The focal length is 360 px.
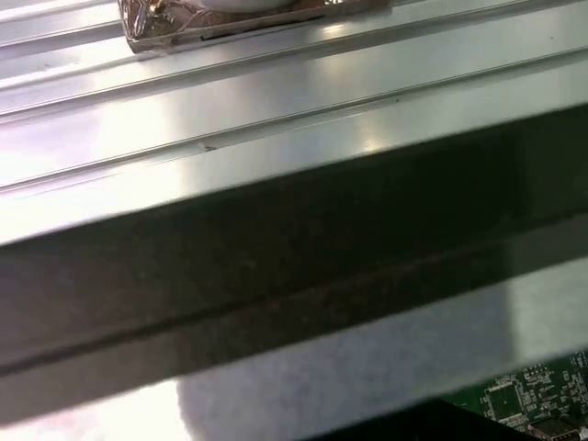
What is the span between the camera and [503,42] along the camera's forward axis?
22.7 cm

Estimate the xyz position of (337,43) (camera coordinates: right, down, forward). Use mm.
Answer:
(27, -111, 221)

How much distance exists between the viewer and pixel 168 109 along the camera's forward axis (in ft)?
0.683

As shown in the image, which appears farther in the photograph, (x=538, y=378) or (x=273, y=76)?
(x=273, y=76)

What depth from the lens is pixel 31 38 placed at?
0.207m

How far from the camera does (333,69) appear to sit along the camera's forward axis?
21.9 cm

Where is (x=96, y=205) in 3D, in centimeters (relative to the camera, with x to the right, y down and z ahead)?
(-10.8, -1.1, 19.8)

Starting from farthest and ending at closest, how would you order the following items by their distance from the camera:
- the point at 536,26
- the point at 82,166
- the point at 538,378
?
the point at 536,26 → the point at 82,166 → the point at 538,378

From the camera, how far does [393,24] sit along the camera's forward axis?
0.223 metres

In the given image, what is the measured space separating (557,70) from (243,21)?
0.654 feet

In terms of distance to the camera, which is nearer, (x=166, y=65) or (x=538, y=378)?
(x=538, y=378)

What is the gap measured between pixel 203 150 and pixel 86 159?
6.5cm

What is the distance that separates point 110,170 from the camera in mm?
203

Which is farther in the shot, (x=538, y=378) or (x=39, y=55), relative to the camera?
(x=39, y=55)

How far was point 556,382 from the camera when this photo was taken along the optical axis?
0.180 metres

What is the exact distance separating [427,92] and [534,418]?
0.186m

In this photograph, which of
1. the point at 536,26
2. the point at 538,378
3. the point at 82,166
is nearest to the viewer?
the point at 538,378

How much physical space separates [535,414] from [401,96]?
0.607 feet

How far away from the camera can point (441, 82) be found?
22.1 centimetres

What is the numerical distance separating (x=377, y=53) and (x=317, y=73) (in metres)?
0.040

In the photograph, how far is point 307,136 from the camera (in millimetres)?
212

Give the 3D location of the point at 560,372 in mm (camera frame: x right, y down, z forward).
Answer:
(134, 74, 181)
